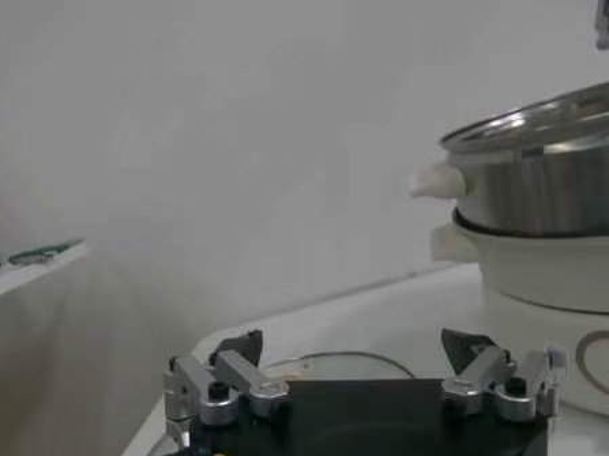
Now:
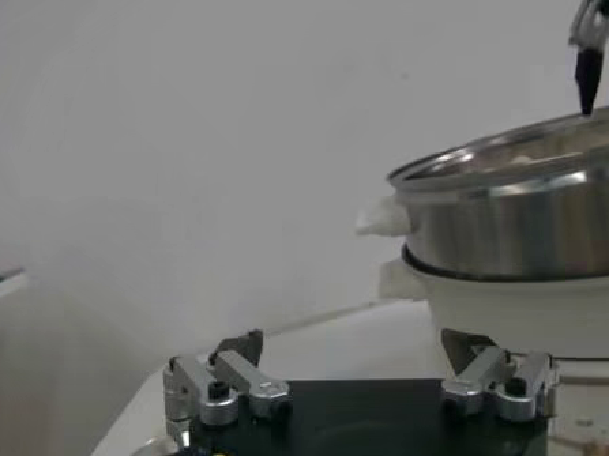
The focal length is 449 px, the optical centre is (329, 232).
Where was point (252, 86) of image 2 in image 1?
[297, 58]
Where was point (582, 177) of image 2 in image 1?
out of view
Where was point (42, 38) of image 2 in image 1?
[97, 19]
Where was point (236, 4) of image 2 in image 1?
out of view
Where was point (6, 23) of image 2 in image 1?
[63, 6]
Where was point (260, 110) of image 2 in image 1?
[305, 83]
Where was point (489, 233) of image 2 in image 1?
[547, 190]
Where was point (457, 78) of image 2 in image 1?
[504, 43]
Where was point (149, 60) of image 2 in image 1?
[197, 36]
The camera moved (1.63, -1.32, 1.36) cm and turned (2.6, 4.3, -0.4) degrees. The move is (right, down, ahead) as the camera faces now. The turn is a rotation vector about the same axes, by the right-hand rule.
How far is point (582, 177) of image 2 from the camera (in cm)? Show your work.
In image 1: out of view, so can't triangulate
Estimated depth ≈ 24.3 cm
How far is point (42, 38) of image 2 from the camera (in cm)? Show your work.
In image 1: (97, 19)
Lens distortion: small
With the camera's turn undone = (97, 19) rotated by (-2.6, -4.3, 0.4) degrees = (59, 33)
Parallax in x = 59 - 42 = 17 px
Pixels from centre = 59 - 329 = -270 px
Depth = (focal length × move right - pixels from centre × move ahead) / parallax = (449 × 1.63 - (-270) × 1.36) / 17 = (731.87 - (-367.2)) / 17 = 1099.07 / 17 = 64.7 cm
